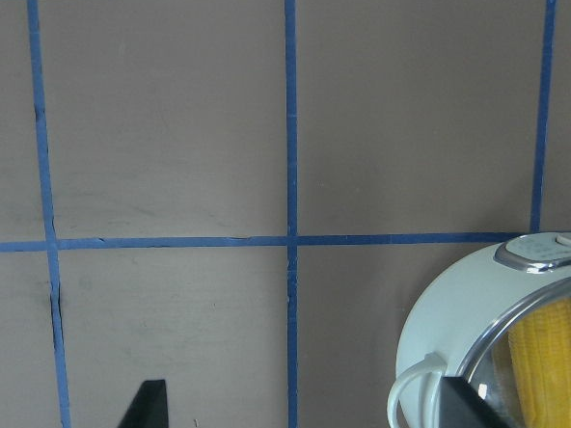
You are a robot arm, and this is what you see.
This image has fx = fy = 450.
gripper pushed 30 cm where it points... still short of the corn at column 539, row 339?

Nope.

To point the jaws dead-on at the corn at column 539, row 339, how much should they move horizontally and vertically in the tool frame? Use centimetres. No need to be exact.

21 cm to the right; 5 cm down.

